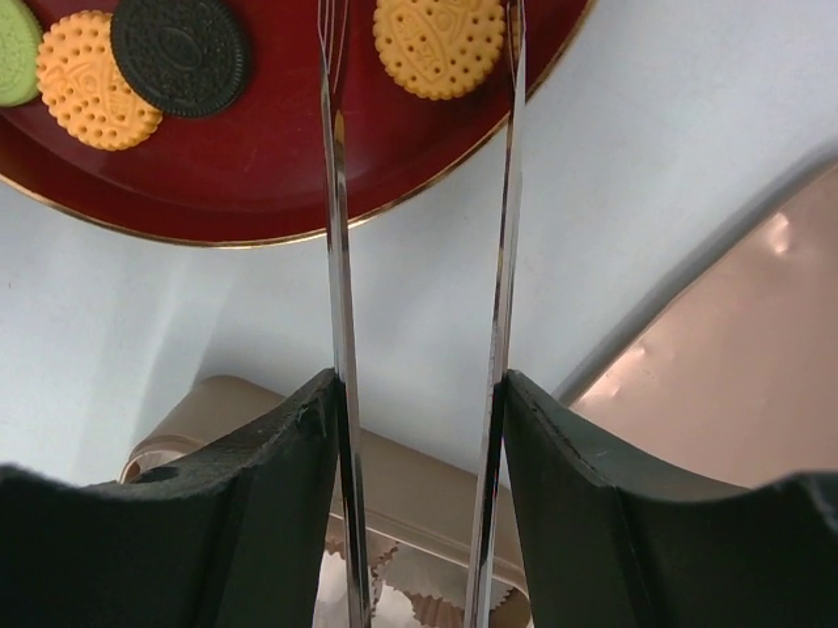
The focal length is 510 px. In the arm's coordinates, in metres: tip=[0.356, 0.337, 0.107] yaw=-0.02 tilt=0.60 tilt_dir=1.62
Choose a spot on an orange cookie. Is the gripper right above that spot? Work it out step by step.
Orange cookie: pixel (437, 46)
Where the gripper would land: (433, 299)
Offset right in the image ≈ 0.003 m
Offset up in the image ≈ 0.100 m
Image right, in the arm's axes = (cos(yaw), sin(yaw)) = (cos(-0.02), sin(-0.02)) = (1.000, -0.020)
Image up, in the arm's axes = (-sin(yaw), cos(yaw)) = (0.020, 1.000)
Move = offset right * image right + offset up * image up = 0.003 * (1.000, -0.020) + 0.100 * (0.020, 1.000) = (0.005, 0.100) m
Target = tip + move = (0.356, 0.337) + (0.005, 0.100) = (0.361, 0.437) m
Distance to move = sqrt(0.005^2 + 0.100^2) = 0.100 m
Lined up (within 0.02 m)? 0.100 >= 0.02, so no
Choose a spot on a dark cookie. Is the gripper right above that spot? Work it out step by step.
Dark cookie: pixel (181, 51)
Where the gripper would land: (433, 299)
Offset right in the image ≈ -0.088 m
Offset up in the image ≈ 0.099 m
Image right, in the arm's axes = (cos(yaw), sin(yaw)) = (cos(-0.02), sin(-0.02)) = (1.000, -0.020)
Image up, in the arm's axes = (-sin(yaw), cos(yaw)) = (0.020, 1.000)
Move = offset right * image right + offset up * image up = -0.088 * (1.000, -0.020) + 0.099 * (0.020, 1.000) = (-0.086, 0.101) m
Target = tip + move = (0.356, 0.337) + (-0.086, 0.101) = (0.270, 0.438) m
Distance to move = sqrt((-0.086)^2 + 0.101^2) = 0.133 m
Lined up (within 0.02 m)? 0.133 >= 0.02, so no
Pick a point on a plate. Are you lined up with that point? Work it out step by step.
Plate: pixel (233, 177)
Where the gripper would land: (433, 299)
Offset right in the image ≈ -0.081 m
Offset up in the image ≈ 0.055 m
Image right, in the arm's axes = (cos(yaw), sin(yaw)) = (cos(-0.02), sin(-0.02)) = (1.000, -0.020)
Image up, in the arm's axes = (-sin(yaw), cos(yaw)) = (0.020, 1.000)
Move = offset right * image right + offset up * image up = -0.081 * (1.000, -0.020) + 0.055 * (0.020, 1.000) = (-0.080, 0.057) m
Target = tip + move = (0.356, 0.337) + (-0.080, 0.057) = (0.276, 0.394) m
Distance to move = sqrt((-0.080)^2 + 0.057^2) = 0.098 m
Lined up (within 0.02 m)? 0.098 >= 0.02, so no
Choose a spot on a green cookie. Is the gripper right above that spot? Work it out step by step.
Green cookie: pixel (21, 33)
Where the gripper would land: (433, 299)
Offset right in the image ≈ -0.153 m
Offset up in the image ≈ 0.108 m
Image right, in the arm's axes = (cos(yaw), sin(yaw)) = (cos(-0.02), sin(-0.02)) = (1.000, -0.020)
Image up, in the arm's axes = (-sin(yaw), cos(yaw)) = (0.020, 1.000)
Move = offset right * image right + offset up * image up = -0.153 * (1.000, -0.020) + 0.108 * (0.020, 1.000) = (-0.151, 0.111) m
Target = tip + move = (0.356, 0.337) + (-0.151, 0.111) = (0.205, 0.448) m
Distance to move = sqrt((-0.151)^2 + 0.111^2) = 0.187 m
Lined up (within 0.02 m)? 0.187 >= 0.02, so no
